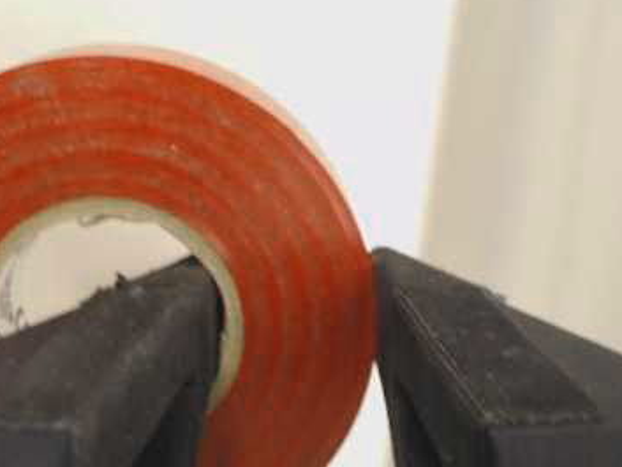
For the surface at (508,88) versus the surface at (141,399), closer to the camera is the surface at (141,399).
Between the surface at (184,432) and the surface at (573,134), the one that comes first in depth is the surface at (184,432).
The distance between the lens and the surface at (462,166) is 209 mm.
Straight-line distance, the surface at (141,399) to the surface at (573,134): 109 mm.
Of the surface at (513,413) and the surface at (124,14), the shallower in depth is the surface at (513,413).
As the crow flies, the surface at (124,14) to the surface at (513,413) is 139 mm.
